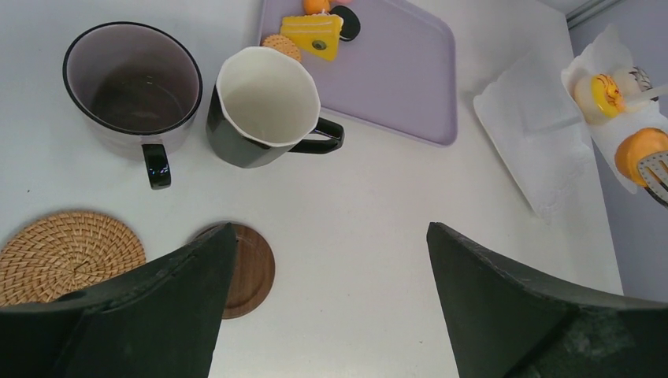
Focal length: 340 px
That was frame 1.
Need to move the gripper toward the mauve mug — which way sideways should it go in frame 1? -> left
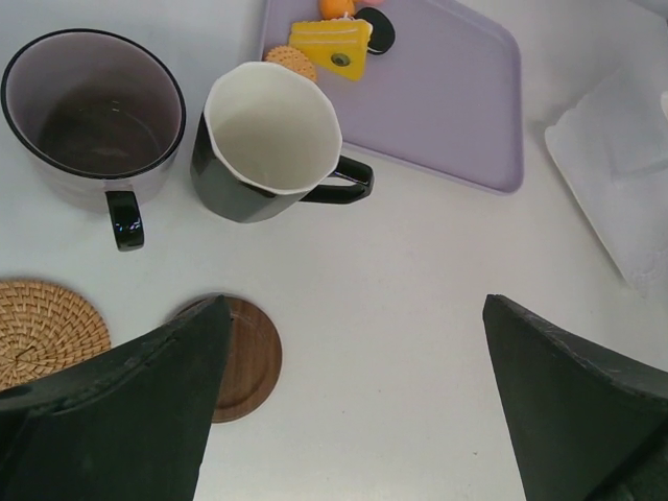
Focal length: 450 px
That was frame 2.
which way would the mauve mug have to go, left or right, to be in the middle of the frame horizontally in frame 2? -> right
